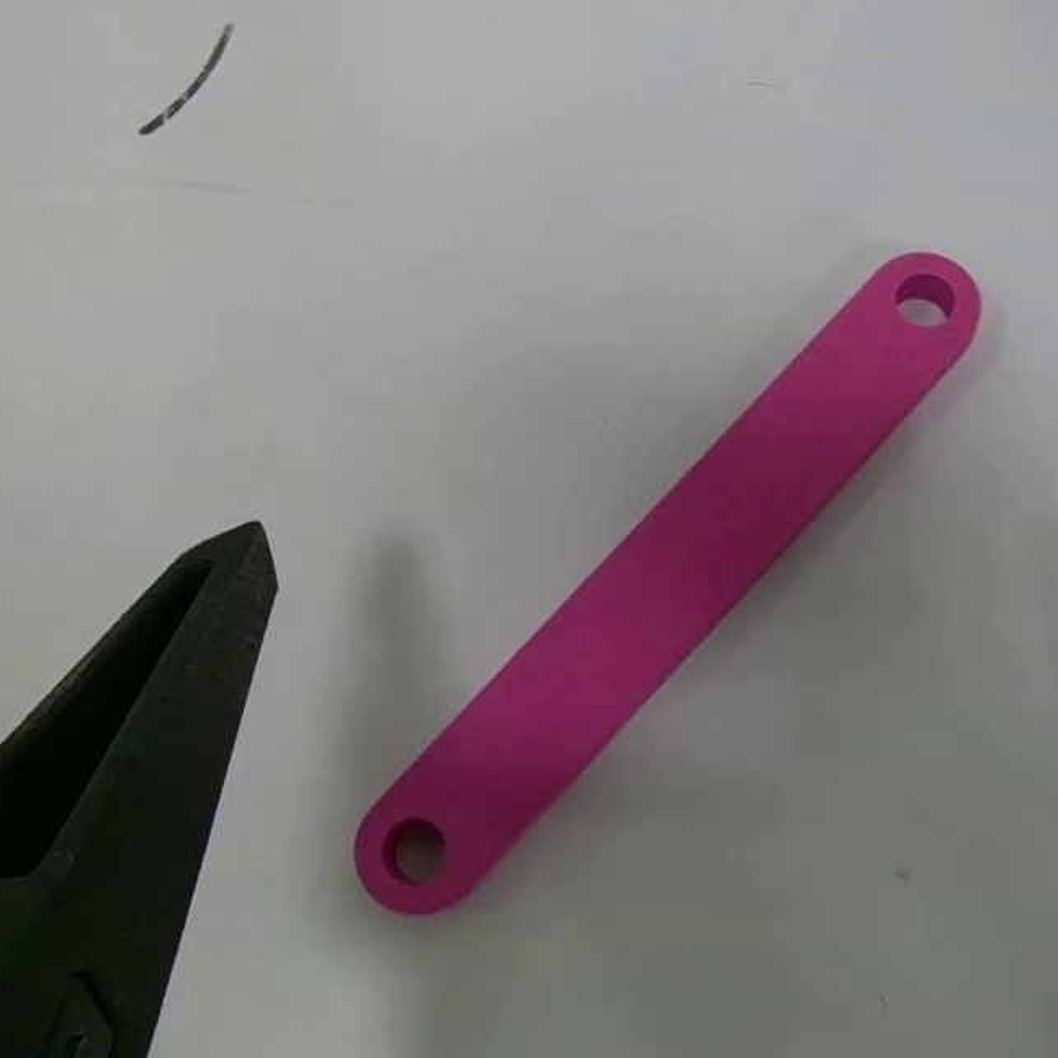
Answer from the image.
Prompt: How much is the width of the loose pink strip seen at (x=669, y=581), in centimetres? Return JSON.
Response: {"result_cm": 1.8}

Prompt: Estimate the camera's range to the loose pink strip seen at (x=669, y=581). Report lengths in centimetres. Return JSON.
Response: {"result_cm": 15.1}

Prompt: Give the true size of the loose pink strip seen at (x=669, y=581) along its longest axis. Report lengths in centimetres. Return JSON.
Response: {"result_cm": 12.6}

